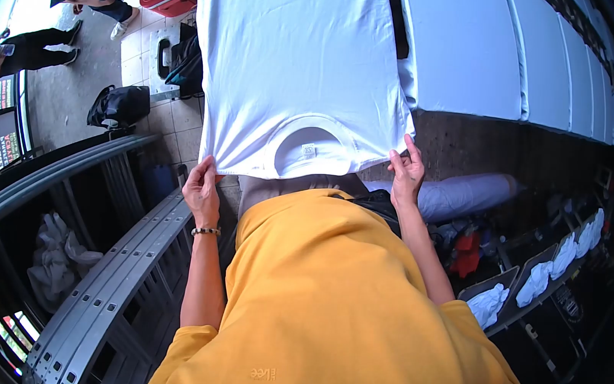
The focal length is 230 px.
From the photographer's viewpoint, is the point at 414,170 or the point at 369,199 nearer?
the point at 414,170

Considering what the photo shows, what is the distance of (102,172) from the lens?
94.9cm

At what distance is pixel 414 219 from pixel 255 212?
324mm

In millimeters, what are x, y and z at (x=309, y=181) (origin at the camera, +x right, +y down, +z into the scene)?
(5, -23, 513)

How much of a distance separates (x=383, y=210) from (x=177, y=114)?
1.369m

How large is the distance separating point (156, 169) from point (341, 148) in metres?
1.403

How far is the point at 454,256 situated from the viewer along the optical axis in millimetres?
1362

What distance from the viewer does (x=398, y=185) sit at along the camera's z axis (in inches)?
17.69

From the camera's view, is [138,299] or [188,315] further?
[138,299]

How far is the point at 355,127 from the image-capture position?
46.4 centimetres

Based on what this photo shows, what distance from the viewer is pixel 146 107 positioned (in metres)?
1.194

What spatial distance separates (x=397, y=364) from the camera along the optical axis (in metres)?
0.148

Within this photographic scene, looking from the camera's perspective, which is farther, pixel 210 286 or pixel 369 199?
pixel 369 199

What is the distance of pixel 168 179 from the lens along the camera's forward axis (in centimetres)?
138.7

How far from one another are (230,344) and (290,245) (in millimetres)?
161

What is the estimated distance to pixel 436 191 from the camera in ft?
4.278

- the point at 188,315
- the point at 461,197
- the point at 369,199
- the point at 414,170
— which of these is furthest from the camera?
the point at 461,197

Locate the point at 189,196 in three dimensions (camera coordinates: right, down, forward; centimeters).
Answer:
(-23.2, 0.9, 42.3)

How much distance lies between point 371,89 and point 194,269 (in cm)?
50.2

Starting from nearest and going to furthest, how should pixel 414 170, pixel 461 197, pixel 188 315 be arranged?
pixel 188 315 → pixel 414 170 → pixel 461 197

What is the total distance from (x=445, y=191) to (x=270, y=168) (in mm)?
1283

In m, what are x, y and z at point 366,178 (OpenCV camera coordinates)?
(0.356, -0.083, 1.363)

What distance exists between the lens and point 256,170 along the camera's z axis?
465 millimetres
